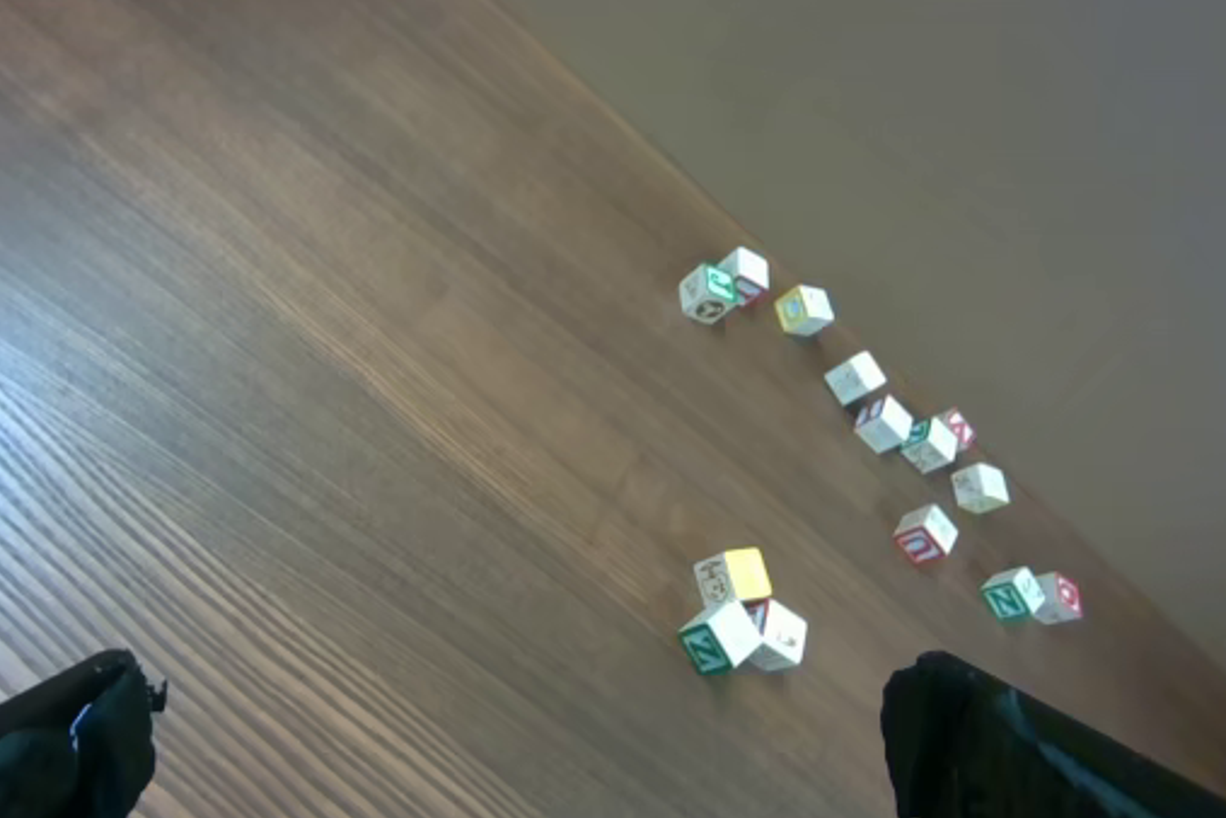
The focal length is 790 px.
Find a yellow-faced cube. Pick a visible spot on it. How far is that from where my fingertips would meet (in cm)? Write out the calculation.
Where the fingertips would meet: pixel (524, 693), depth ≈ 9.5 cm
Yellow-faced cube: pixel (733, 574), depth ≈ 46.5 cm
Forward = object depth - fingertip depth = 46.5 - 9.5 = 37.0 cm
Right of the fingertips ≈ 12.0 cm
Down from the fingertips ≈ 6.0 cm
Total distance = √(forward² + right² + down²) = √(37.0² + 12.0² + 6.0²) = 39.4 cm
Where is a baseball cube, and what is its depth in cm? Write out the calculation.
Position in the image: (721, 640)
Edge pixels: (690, 655), (751, 621)
Size in the image = √((751 - 690)² + (655 - 621)²) = 70 px
Real size ≈ 4.0 cm
Depth = focal length · real size / size in the image = 790 · 4.0 / 70 = 45.1 cm
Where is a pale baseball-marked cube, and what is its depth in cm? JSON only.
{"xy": [980, 487], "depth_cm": 64.6}
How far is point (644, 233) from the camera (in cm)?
61.4
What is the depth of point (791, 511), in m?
0.556
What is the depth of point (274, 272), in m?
0.437
